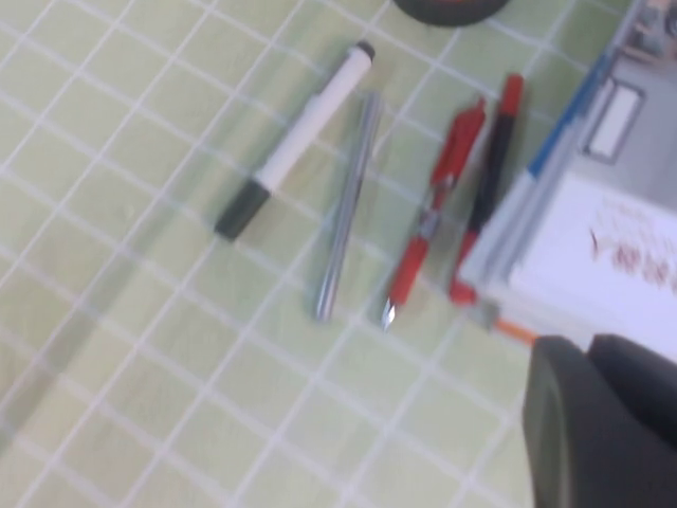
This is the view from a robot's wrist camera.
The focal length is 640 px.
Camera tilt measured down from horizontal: 74°
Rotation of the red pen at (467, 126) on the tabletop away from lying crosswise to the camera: 67°
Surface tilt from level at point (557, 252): 3°
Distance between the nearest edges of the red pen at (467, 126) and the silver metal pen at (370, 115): 2.8 centimeters
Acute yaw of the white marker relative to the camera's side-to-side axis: 53°
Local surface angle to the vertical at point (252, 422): 90°
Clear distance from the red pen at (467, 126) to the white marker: 6.1 centimeters
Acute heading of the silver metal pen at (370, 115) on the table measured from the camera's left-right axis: 77°
